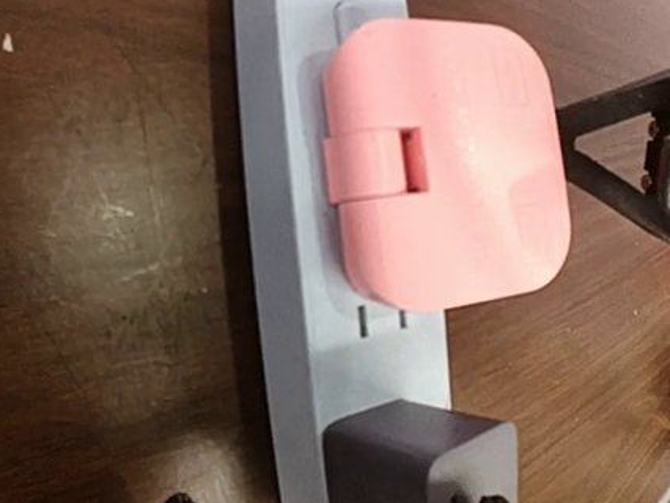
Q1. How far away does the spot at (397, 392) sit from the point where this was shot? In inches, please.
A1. 5.0 in.

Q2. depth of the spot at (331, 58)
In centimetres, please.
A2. 12.0 cm.

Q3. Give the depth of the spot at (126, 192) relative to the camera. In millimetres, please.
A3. 118 mm.

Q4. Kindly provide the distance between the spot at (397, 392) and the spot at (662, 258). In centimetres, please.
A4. 28.2 cm.

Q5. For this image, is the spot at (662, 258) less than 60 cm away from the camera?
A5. Yes.

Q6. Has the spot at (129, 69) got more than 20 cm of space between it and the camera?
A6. No.

